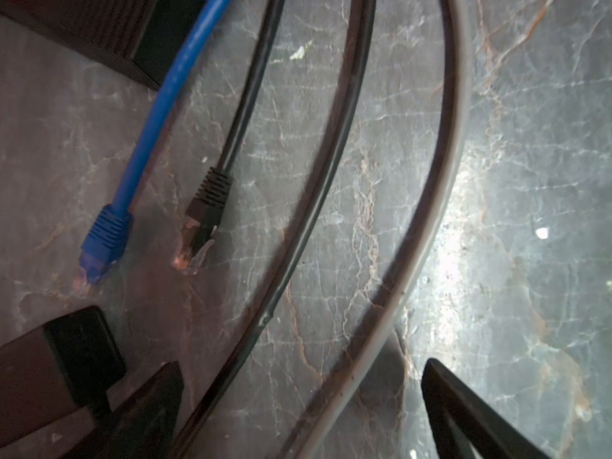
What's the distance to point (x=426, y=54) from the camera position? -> approximately 11.2 centimetres
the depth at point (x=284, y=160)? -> approximately 11.7 centimetres
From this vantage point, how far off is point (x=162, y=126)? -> approximately 11.1 centimetres
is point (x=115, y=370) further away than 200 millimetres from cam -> nope
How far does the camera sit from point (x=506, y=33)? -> approximately 10.9 centimetres
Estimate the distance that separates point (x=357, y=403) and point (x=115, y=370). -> approximately 11.0 centimetres
